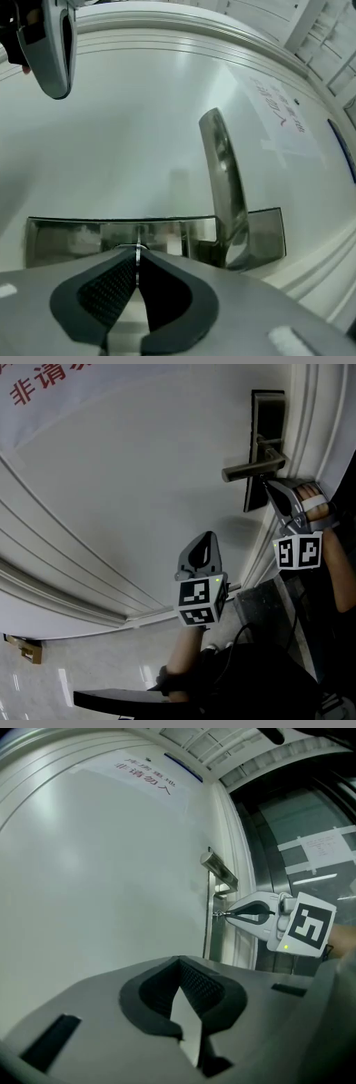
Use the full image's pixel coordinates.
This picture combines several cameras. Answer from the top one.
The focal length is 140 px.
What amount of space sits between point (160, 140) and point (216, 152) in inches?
3.66

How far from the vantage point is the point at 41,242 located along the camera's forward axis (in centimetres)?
9.4

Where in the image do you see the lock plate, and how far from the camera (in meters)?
[65,237], 0.105 meters

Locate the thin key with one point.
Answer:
[138,251]

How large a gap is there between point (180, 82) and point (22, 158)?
1.023 feet

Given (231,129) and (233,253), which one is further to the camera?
(231,129)

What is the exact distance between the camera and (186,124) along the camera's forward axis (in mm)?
204

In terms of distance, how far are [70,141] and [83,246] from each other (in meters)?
0.142

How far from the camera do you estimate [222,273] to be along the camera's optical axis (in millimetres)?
78

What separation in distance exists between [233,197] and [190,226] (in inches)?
2.58

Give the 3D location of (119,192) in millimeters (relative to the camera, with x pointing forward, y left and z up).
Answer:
(144, 66, -17)

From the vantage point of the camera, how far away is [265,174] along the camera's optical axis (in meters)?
0.208

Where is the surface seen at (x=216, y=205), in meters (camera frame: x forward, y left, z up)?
(0.105, -0.030, -0.021)

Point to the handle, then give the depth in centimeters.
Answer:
(220,181), 10.6 centimeters

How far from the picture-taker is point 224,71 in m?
0.312

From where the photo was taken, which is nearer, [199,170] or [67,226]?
[67,226]

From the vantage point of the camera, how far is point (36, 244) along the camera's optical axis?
0.091 m

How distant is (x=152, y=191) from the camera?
15.4cm

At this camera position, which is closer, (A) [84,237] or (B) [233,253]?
(B) [233,253]

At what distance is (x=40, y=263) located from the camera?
8.5cm
